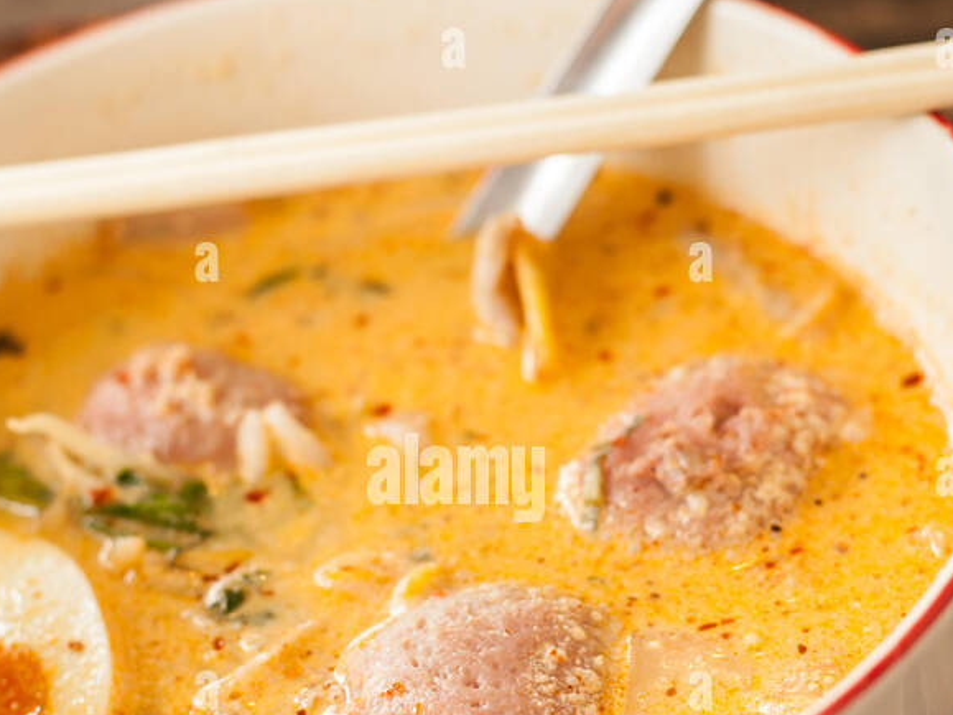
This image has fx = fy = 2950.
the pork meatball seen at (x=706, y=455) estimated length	3.8 cm.
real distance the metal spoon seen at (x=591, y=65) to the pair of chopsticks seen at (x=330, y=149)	4.7 cm.
